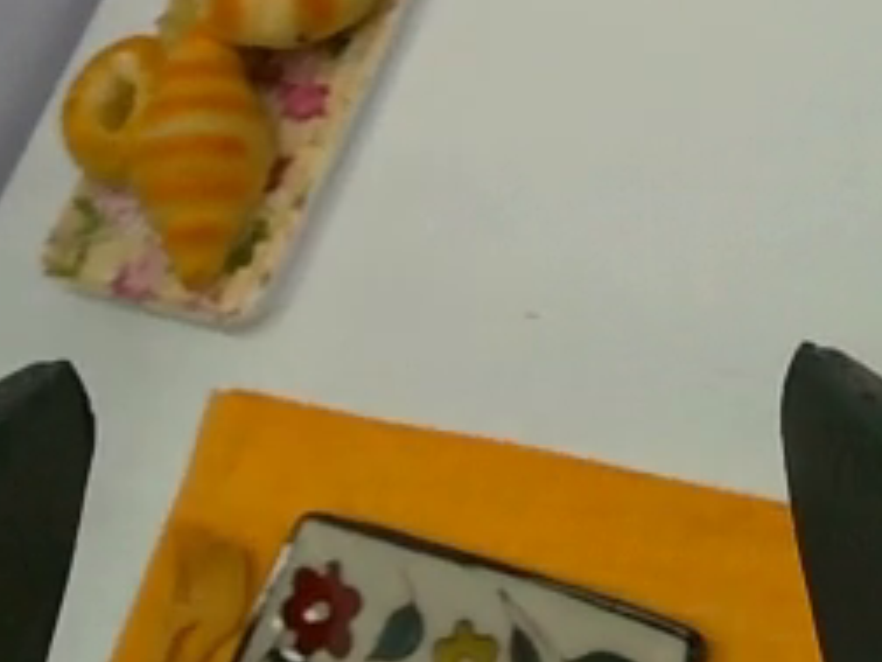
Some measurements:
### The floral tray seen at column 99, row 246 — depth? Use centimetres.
83.2 cm

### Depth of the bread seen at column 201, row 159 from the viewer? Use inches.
28.7 in

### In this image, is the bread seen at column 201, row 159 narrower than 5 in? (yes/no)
yes

